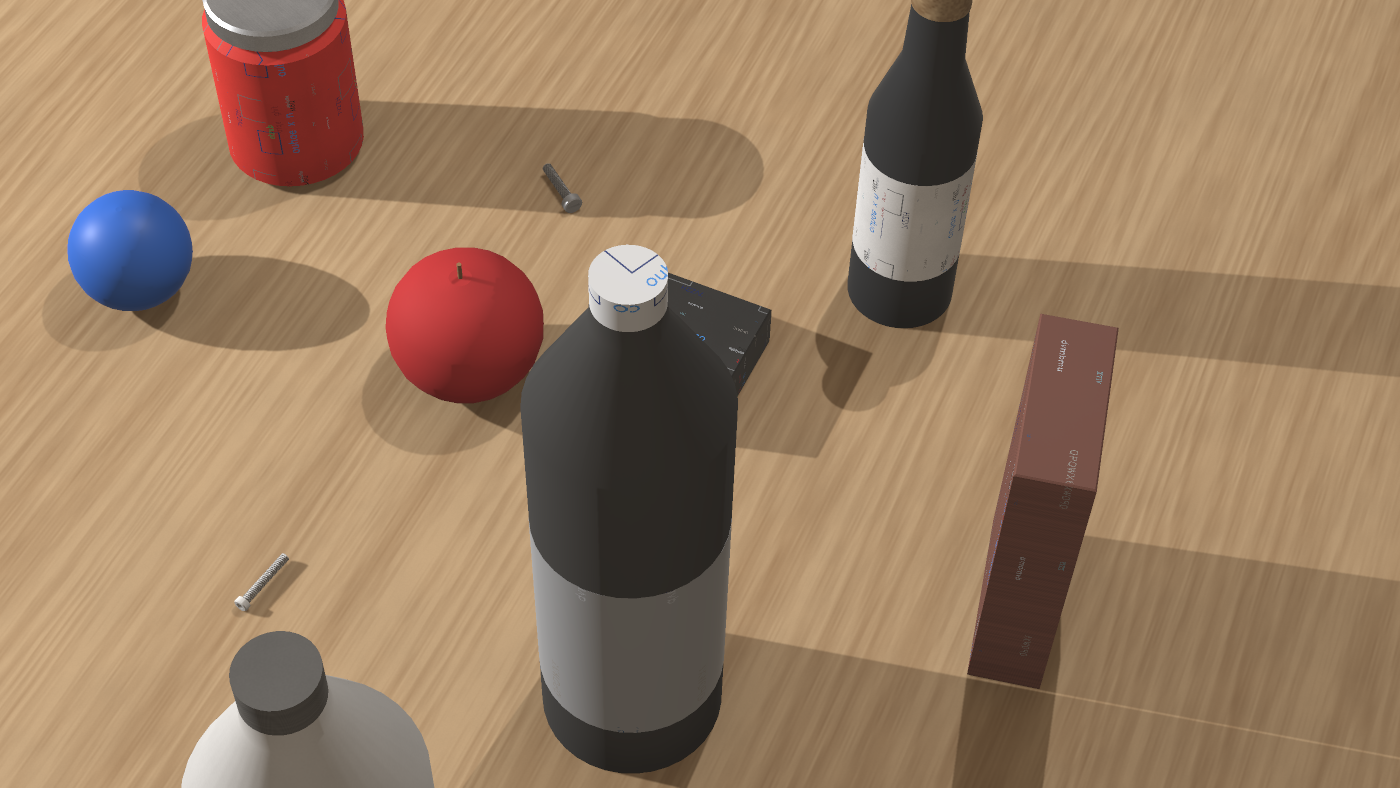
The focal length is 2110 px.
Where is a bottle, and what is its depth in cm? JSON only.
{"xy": [630, 521], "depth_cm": 84.2}
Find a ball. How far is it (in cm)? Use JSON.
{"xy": [130, 250], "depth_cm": 113.1}
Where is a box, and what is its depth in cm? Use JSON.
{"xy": [1044, 499], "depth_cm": 92.1}
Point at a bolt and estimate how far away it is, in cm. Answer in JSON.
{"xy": [568, 198], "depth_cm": 122.5}
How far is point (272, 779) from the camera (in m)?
0.698
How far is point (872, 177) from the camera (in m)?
1.108
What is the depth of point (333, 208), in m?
1.231
